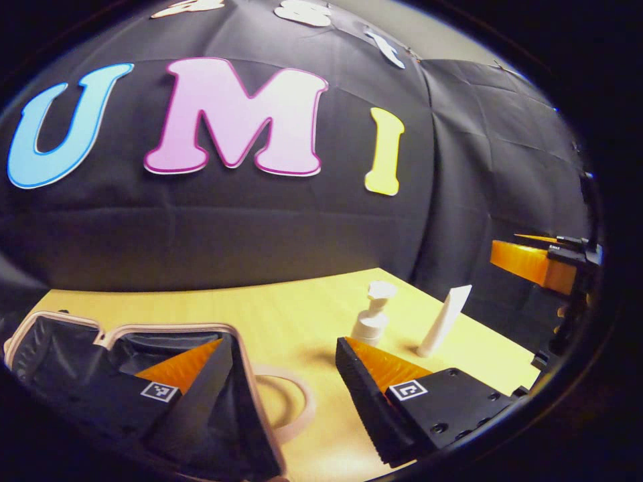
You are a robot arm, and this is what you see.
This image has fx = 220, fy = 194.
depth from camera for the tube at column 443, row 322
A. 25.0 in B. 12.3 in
B. 12.3 in
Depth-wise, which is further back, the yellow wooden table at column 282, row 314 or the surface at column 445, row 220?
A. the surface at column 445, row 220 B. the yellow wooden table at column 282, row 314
A. the surface at column 445, row 220
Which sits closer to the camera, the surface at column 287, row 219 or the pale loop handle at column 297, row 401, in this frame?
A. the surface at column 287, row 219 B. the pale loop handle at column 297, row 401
B. the pale loop handle at column 297, row 401
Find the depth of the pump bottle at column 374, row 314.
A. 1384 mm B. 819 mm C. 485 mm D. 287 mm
D. 287 mm
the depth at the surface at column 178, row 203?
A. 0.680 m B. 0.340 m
B. 0.340 m
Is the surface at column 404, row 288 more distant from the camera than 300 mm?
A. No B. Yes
B. Yes
